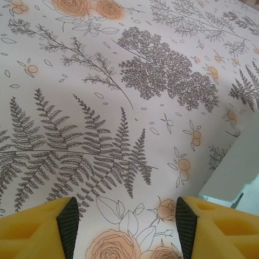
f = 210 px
<question>how far do the fingers have to go forward to get to the paper box near 254,156
Measure in millimeters. Leave out the unit.</question>
<answer>60</answer>
<question>How far should the hand move laterally to line up with the paper box near 254,156? Measure in millimeters. Leave out the unit. Count right as positive.</question>
<answer>+94</answer>
